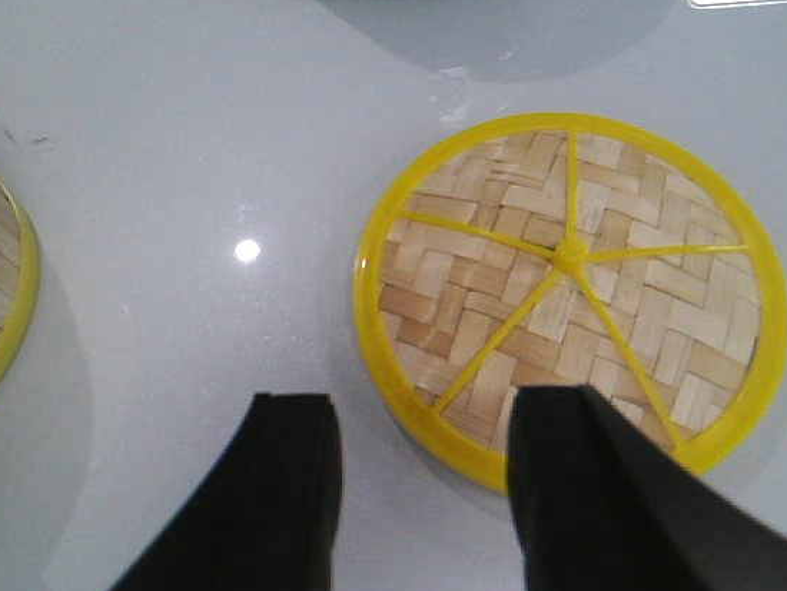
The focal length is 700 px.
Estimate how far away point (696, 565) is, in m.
0.066
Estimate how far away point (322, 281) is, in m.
0.396
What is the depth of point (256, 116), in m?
0.454
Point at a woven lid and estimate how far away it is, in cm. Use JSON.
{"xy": [551, 249], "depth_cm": 35.3}
